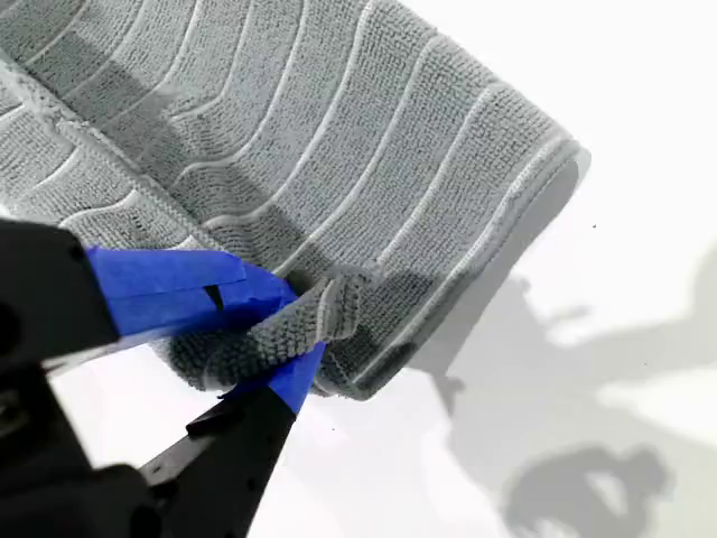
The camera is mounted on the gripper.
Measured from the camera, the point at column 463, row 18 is 17.0 centimetres away.
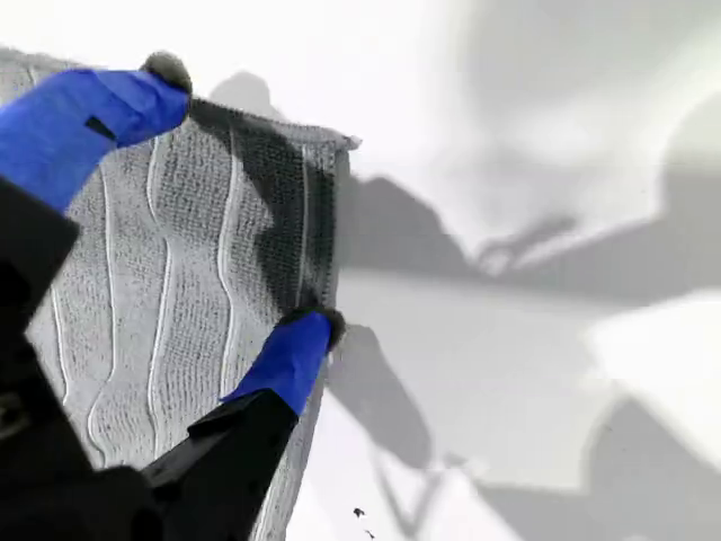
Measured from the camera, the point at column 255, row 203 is 14.6 centimetres away.
